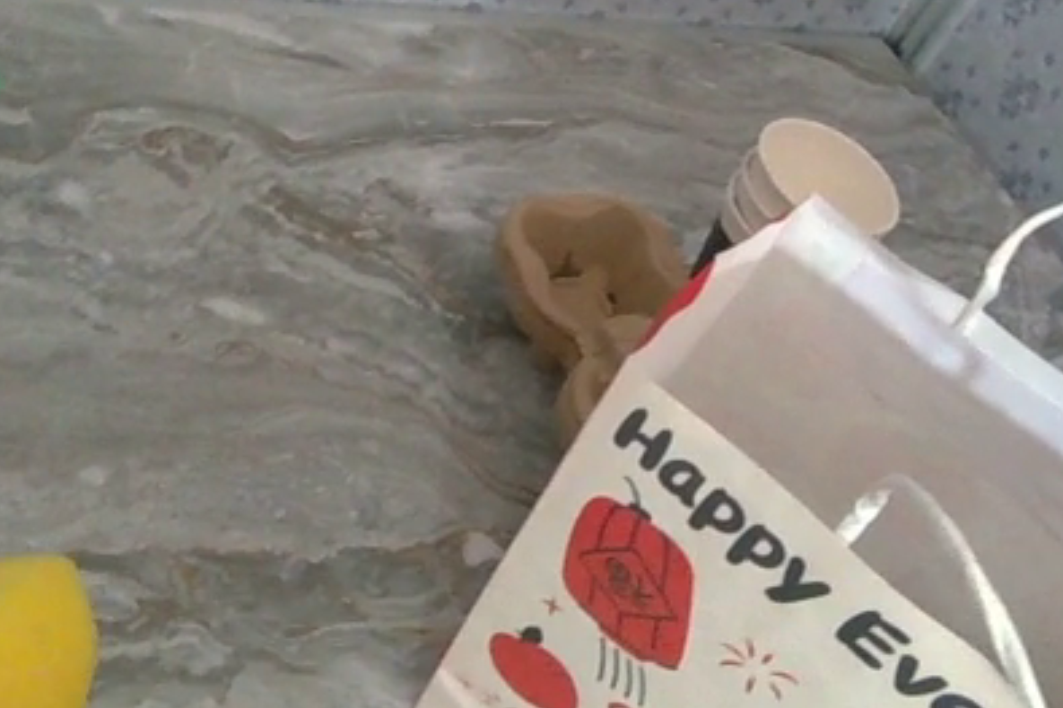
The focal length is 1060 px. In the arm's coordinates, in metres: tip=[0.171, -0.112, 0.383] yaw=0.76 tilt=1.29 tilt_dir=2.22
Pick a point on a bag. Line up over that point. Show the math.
Bag: at (803, 652)
Going straight down, the gripper lands: below the picture
Offset right in the picture ≈ 0.113 m
Offset up in the picture ≈ 0.082 m
Picture right, in the arm's axes = (cos(yaw), sin(yaw)) = (cos(0.76), sin(0.76)) = (0.725, 0.689)
Picture up, in the arm's axes = (-sin(yaw), cos(yaw)) = (-0.689, 0.725)
Move = offset right × picture right + offset up × picture up = 0.113 × (0.725, 0.689) + 0.082 × (-0.689, 0.725) = (0.025, 0.137) m
Target = tip + move = (0.171, -0.112) + (0.025, 0.137) = (0.196, 0.025) m
Length of the move = √(0.025² + 0.137²) = 0.139 m
Already lined up (within 0.02 m)? 0.139 ≥ 0.02, so no
